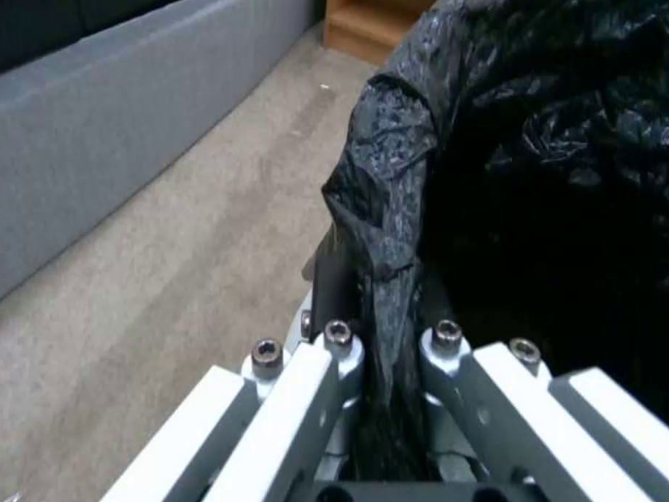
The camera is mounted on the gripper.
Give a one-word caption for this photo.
Gripping

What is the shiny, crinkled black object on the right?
It is a black plastic bag, like a bin liner.

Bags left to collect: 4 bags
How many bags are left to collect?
4 bags

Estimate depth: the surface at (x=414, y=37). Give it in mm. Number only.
133

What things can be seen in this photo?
A robot gripper, a black plastic bag, a beige carpet, a grey panel and a wooden piece of furniture are in view.

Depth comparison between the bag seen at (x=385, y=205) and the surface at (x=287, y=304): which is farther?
surface at (x=287, y=304)

